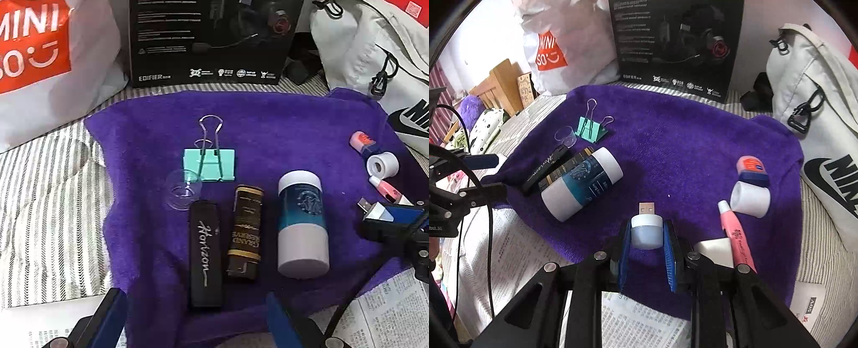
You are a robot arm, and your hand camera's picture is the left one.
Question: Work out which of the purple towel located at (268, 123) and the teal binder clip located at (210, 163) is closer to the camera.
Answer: The teal binder clip.

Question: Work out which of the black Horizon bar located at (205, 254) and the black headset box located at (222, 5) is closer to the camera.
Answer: The black Horizon bar.

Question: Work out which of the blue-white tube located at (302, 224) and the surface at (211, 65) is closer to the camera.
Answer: The blue-white tube located at (302, 224).

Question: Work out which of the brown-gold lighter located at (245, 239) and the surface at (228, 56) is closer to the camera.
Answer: The brown-gold lighter located at (245, 239).

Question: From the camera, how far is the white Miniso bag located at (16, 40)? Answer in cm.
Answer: 13.8 cm.

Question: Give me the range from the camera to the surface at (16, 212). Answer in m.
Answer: 0.177 m.

